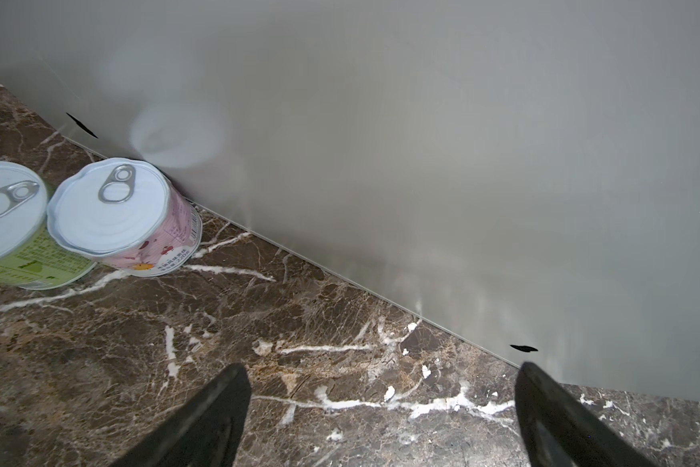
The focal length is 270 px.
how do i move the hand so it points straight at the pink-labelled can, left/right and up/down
left: 190 millimeters, then up: 4 millimeters
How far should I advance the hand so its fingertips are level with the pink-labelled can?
122 millimeters
